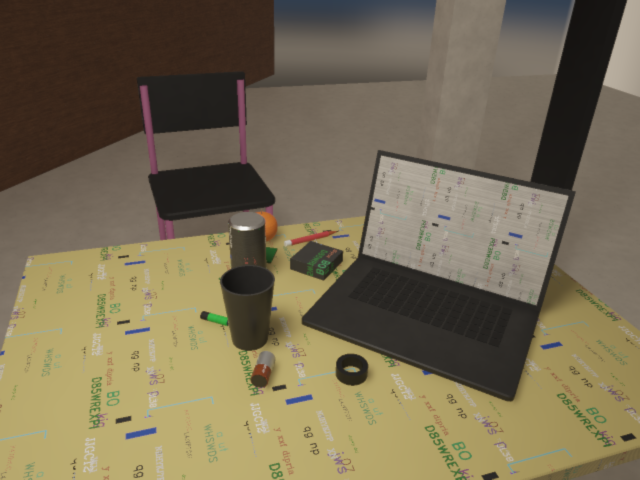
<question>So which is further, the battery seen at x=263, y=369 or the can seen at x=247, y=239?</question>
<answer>the can</answer>
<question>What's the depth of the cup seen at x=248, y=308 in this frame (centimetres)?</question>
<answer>around 78.4cm</answer>
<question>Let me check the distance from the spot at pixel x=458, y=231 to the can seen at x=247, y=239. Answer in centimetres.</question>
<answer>around 37.8cm</answer>
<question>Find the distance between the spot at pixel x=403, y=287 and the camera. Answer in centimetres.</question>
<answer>around 97.9cm</answer>
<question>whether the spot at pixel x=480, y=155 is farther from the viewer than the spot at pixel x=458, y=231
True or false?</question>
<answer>true</answer>
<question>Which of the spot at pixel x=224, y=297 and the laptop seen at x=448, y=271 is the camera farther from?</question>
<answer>the laptop seen at x=448, y=271</answer>
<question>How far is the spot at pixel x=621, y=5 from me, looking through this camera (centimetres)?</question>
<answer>around 178.1cm</answer>
